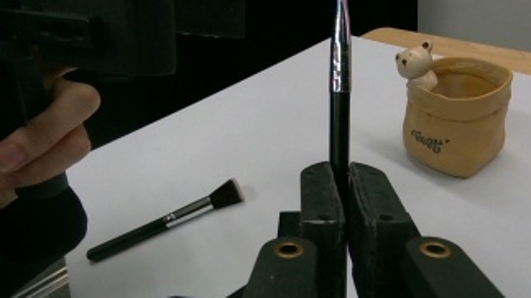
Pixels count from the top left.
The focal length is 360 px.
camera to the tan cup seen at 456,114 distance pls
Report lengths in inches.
10.4 inches
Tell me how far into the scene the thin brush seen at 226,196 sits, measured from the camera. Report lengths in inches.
13.3 inches
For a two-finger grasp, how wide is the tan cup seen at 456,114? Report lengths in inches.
3.0 inches
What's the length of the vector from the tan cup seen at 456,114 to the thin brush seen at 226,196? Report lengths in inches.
8.3 inches
